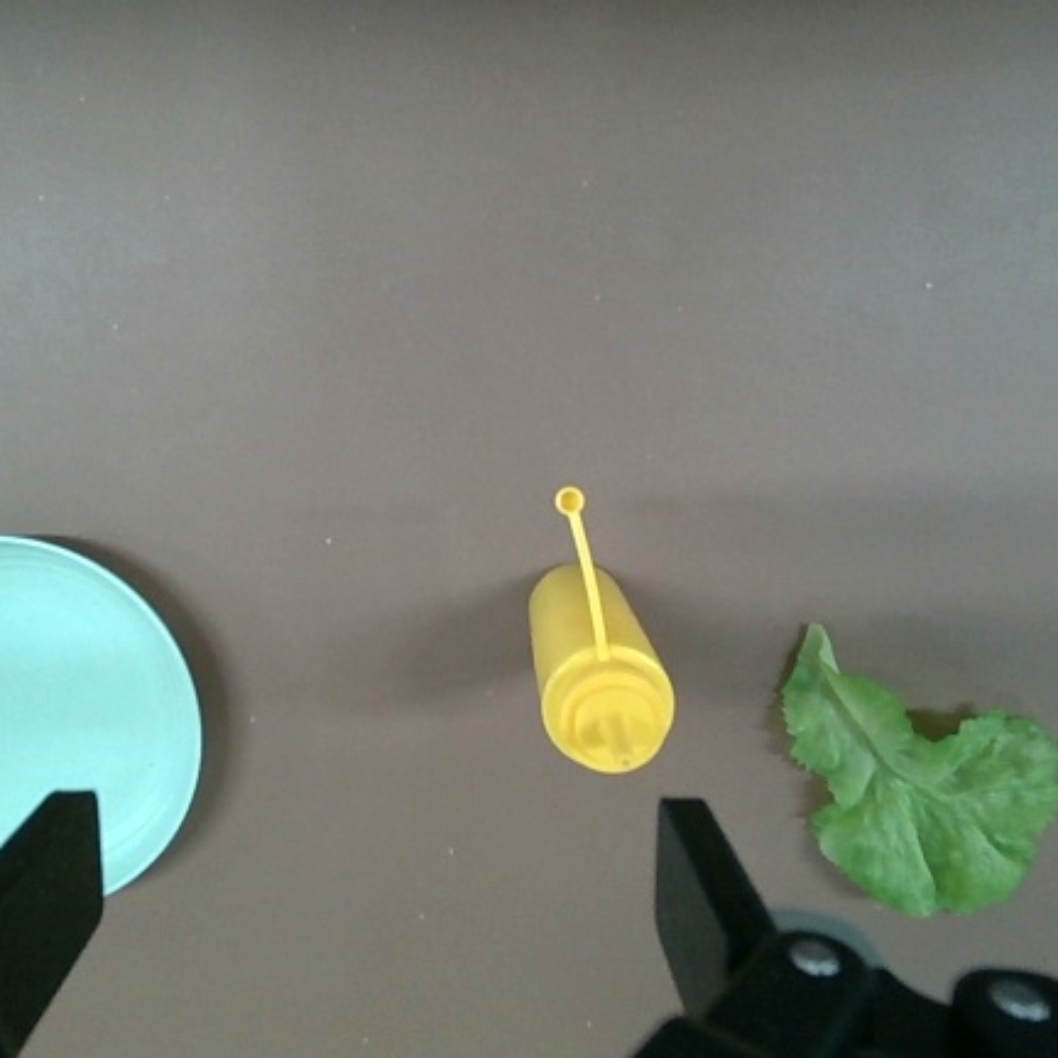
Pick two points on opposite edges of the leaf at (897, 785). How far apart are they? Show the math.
True span ≈ 12.9 cm
Opposite edges: (794, 739), (1034, 846)
Apparent span = √((1034 − 794)² + (846 − 739)²) = 263 px
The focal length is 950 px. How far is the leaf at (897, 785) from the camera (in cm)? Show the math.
Distance from the camera = focal length × true span / apparent span = 950 × 12.9 / 263 = 46.6 cm
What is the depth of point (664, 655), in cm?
47.9
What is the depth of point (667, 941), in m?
0.140
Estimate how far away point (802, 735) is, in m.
0.473
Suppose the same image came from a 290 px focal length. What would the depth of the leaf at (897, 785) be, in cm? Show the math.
Distance from the camera = focal length × true span / apparent span = 290 × 12.9 / 263 = 14.2 cm
